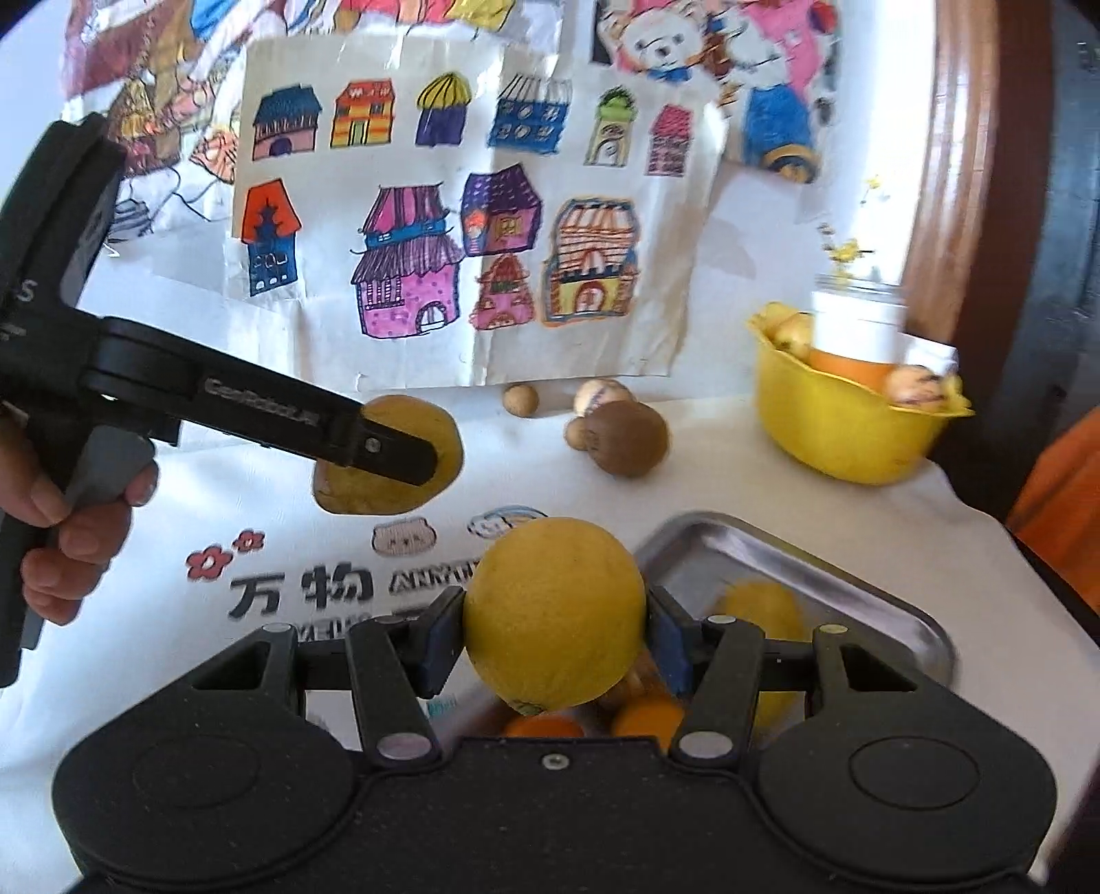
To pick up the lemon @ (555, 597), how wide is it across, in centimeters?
4.6 cm.
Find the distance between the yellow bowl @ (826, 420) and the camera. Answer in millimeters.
347 mm.
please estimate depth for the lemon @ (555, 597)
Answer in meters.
0.119 m.
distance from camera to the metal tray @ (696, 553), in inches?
11.9 in.
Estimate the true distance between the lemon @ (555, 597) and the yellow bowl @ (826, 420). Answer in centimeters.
31.3 cm.
